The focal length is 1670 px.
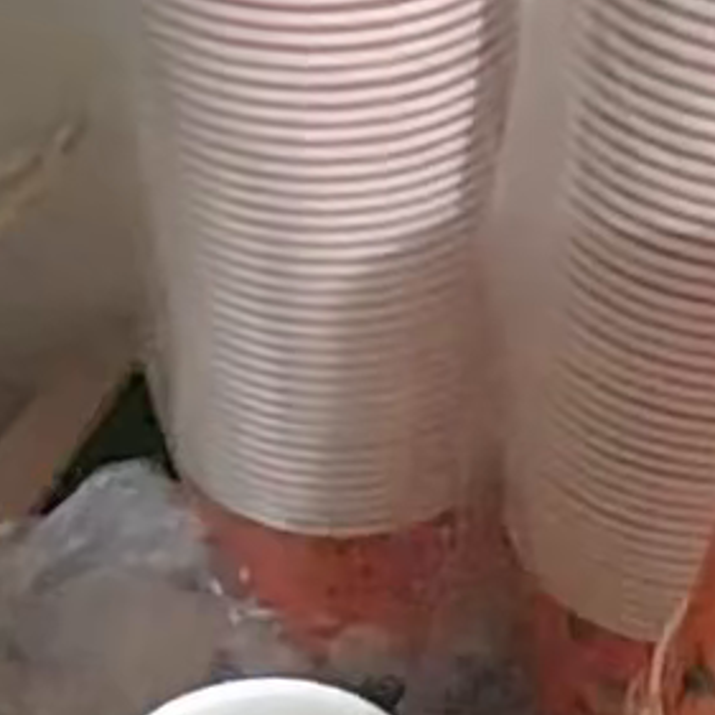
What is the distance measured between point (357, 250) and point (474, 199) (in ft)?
0.168

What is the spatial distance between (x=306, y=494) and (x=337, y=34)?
8.67 inches

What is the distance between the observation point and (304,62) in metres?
0.632

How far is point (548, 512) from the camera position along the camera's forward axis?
72.6 cm

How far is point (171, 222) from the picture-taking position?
0.700 metres

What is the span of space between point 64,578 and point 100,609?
36mm

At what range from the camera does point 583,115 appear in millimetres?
590

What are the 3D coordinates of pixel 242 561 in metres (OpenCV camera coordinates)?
(-0.056, 0.100, 0.816)

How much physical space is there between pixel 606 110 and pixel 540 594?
0.877ft

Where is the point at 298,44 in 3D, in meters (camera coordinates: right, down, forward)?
(-0.022, -0.115, 0.628)

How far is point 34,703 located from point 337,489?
172 mm

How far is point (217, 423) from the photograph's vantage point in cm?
74.4

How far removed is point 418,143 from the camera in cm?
65.4

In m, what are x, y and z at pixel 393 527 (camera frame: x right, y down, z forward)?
(0.016, 0.077, 0.756)

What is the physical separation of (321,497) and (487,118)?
0.622ft

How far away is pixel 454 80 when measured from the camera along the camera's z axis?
2.117 ft

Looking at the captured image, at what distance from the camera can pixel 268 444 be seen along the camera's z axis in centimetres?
74.1

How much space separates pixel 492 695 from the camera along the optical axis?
793 mm
